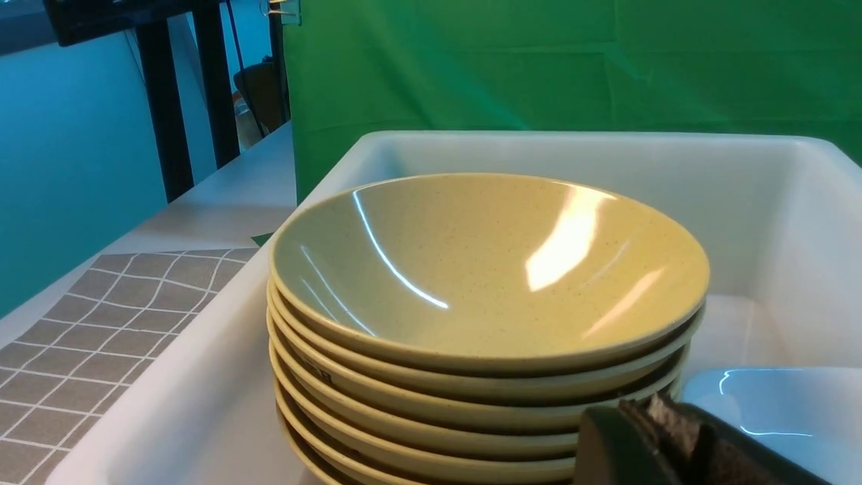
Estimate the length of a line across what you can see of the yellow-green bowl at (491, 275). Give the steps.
Actual size ≈ 21.6 cm
Opposite edges: (271, 274), (709, 274)
Apparent size = 709 - 271 = 438 px
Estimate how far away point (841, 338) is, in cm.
47.2
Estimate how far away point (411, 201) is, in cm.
46.6
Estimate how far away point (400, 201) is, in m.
0.464
